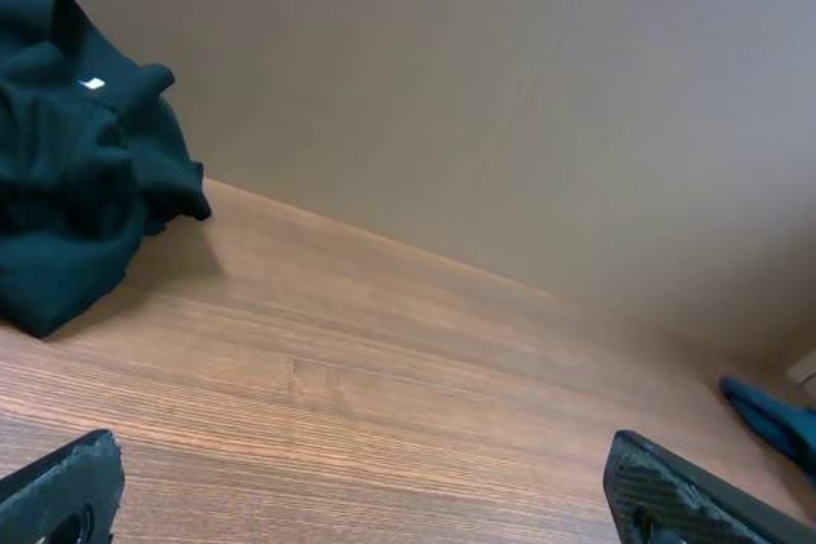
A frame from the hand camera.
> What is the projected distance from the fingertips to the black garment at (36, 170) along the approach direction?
227 mm from the fingertips.
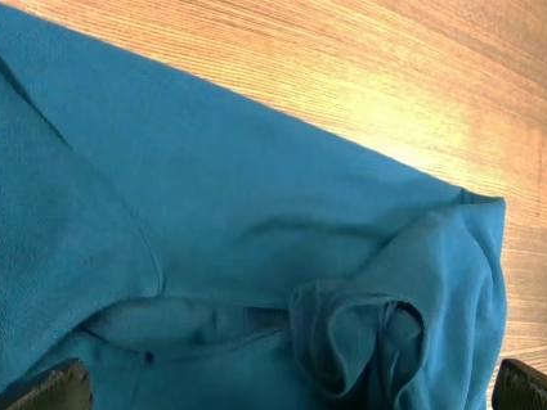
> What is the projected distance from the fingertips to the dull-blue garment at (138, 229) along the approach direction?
110 mm from the fingertips.
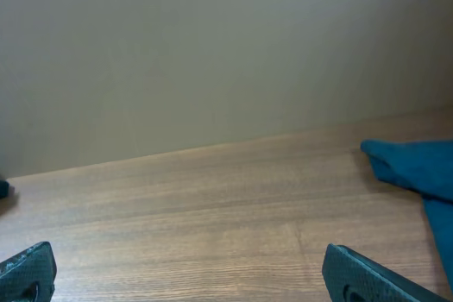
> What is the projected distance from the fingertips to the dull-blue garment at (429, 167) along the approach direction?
232 mm from the fingertips.
